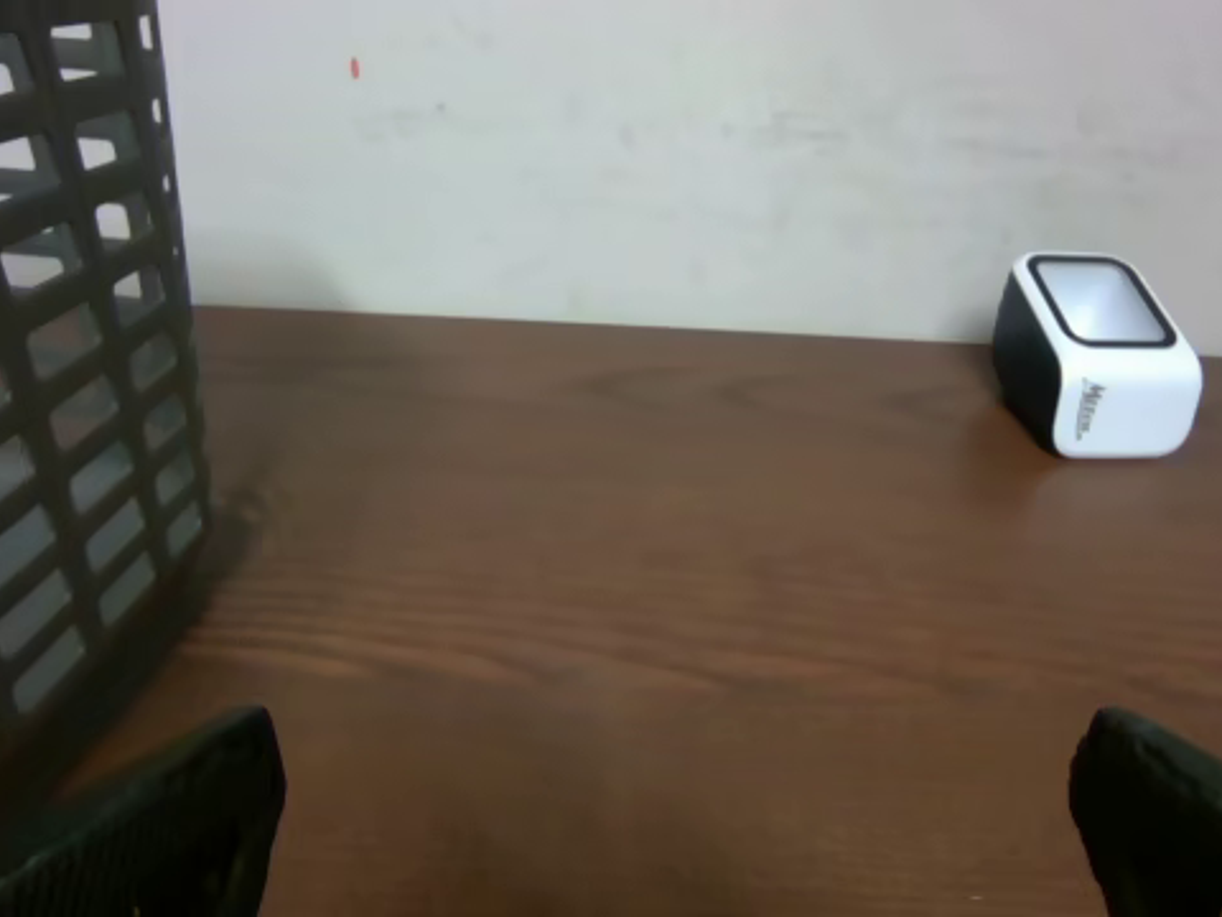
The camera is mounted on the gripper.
Prompt: How much is the width of the scanner?
Response: Around 116 mm.

